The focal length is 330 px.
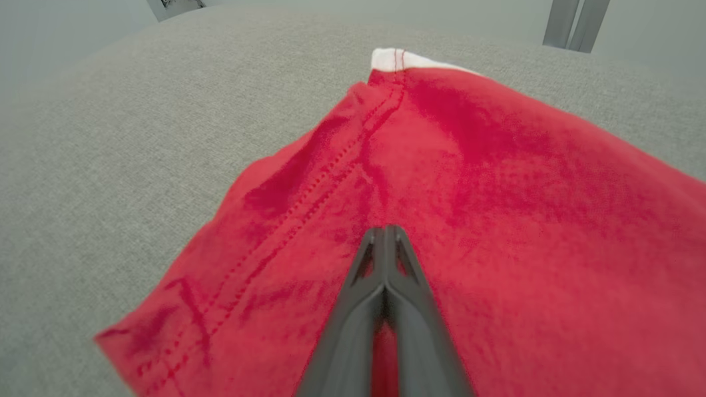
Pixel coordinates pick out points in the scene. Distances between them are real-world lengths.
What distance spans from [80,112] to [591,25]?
0.651 m

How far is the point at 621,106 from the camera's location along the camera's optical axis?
201 mm

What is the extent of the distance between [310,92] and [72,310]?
0.633 feet

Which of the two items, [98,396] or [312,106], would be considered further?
[312,106]

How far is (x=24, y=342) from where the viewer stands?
0.517ft

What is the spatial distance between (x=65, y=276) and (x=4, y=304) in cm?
3.9

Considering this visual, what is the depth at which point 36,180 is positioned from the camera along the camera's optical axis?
0.789 feet

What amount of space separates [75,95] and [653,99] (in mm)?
488

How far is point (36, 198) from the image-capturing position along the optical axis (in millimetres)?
226

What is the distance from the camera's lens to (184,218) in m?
0.184

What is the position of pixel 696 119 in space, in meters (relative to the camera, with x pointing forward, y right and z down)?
(0.186, 0.213, -0.050)

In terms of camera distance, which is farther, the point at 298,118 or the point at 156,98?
the point at 156,98

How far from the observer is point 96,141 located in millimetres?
256

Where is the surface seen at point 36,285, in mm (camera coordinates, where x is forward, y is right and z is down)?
(178, -170, 47)

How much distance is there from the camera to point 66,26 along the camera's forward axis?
0.704 metres

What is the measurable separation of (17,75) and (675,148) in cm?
101.9

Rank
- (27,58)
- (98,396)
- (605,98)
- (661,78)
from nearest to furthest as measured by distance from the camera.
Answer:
1. (98,396)
2. (605,98)
3. (661,78)
4. (27,58)

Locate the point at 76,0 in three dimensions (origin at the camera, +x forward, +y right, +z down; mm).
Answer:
(699, -579, -416)

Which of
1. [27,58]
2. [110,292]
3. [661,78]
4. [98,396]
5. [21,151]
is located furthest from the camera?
[27,58]

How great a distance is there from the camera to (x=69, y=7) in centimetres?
69.6

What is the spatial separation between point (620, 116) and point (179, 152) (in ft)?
0.928

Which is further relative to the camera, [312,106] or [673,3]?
[673,3]

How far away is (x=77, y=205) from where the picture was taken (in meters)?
0.210
